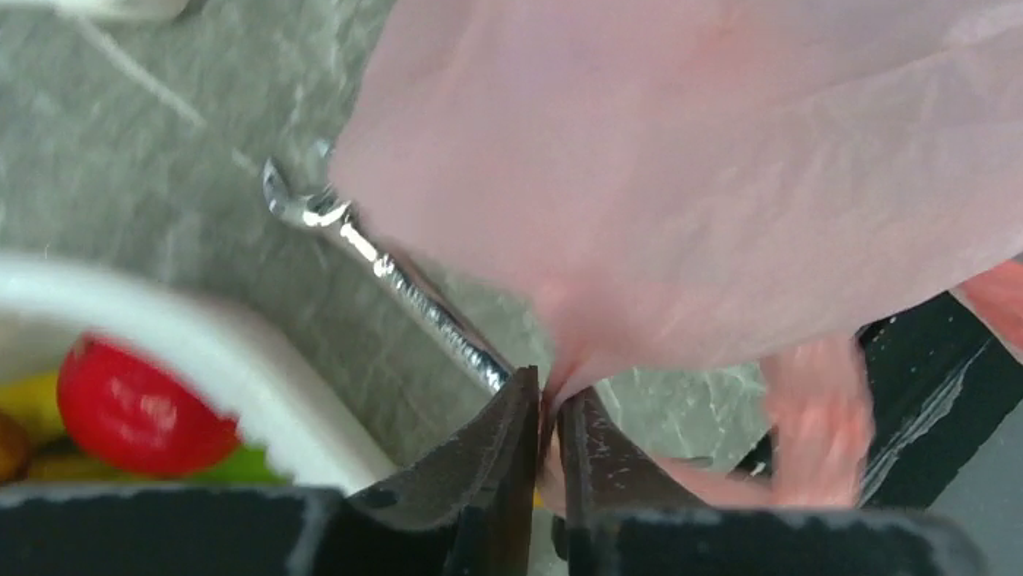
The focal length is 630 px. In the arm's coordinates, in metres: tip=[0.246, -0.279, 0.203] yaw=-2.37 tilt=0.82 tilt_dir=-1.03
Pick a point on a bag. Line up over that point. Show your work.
Bag: at (877, 85)
Spot straight below the gripper: (482, 309)
Offset right in the picture ≈ 0.068 m
Offset up in the picture ≈ 0.068 m
Picture right, in the arm's axes = (cos(yaw), sin(yaw)) = (cos(-2.37), sin(-2.37)) = (-0.717, -0.697)
Picture up, in the arm's axes = (-sin(yaw), cos(yaw)) = (0.697, -0.717)
Move = offset right · picture right + offset up · picture up = 0.068 · (-0.717, -0.697) + 0.068 · (0.697, -0.717) = (-0.001, -0.096) m
Goal = tip + move = (0.246, -0.279) + (-0.001, -0.096) = (0.245, -0.375) m
Distance to move = √((-0.001)² + (-0.096)²) = 0.096 m
Lined up already (within 0.02 m)? 0.096 ≥ 0.02, so no
